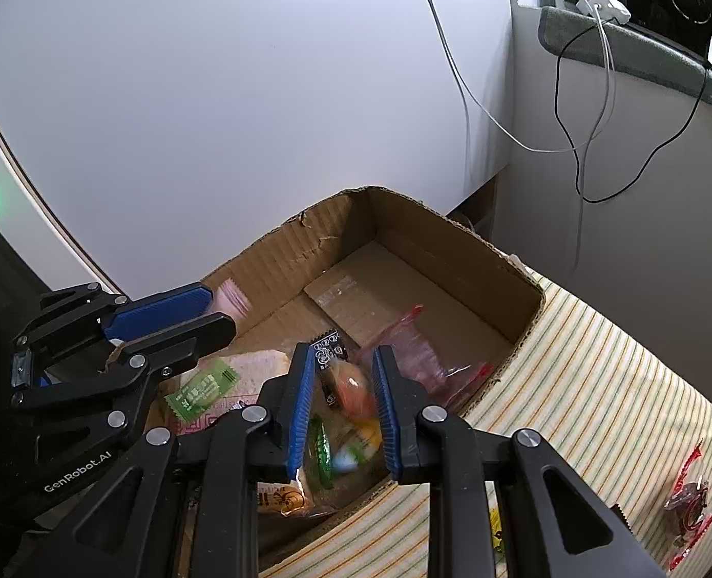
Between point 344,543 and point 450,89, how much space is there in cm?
45.9

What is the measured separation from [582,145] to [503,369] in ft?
1.523

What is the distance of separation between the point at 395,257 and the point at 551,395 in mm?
166

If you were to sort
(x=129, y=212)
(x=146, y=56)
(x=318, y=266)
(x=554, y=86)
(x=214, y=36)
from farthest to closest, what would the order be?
(x=554, y=86) > (x=318, y=266) > (x=129, y=212) > (x=214, y=36) > (x=146, y=56)

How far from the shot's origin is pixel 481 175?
1.602 ft

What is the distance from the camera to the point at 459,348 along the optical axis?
0.670 feet

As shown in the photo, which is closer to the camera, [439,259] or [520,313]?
[520,313]

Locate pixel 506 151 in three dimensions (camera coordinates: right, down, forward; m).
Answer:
(0.283, -0.250, 0.499)

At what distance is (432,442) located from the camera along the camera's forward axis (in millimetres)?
75

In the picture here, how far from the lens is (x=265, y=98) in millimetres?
209

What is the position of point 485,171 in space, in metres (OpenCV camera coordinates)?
(0.229, -0.201, 0.492)

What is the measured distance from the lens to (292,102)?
225 millimetres

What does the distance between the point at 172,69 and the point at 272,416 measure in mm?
221

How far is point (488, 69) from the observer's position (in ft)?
1.139

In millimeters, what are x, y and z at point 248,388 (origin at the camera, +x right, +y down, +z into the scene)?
(-64, 61, 176)

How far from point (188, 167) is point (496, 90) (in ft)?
1.461

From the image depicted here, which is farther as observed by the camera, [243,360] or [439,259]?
[439,259]

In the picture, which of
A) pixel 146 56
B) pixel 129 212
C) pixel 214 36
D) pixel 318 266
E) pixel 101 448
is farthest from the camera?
pixel 318 266

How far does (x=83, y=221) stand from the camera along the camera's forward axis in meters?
0.163

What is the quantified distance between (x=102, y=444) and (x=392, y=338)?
15.0 cm

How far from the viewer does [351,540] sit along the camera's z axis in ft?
0.469

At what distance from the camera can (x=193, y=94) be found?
6.74 inches

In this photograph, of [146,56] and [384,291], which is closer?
[146,56]
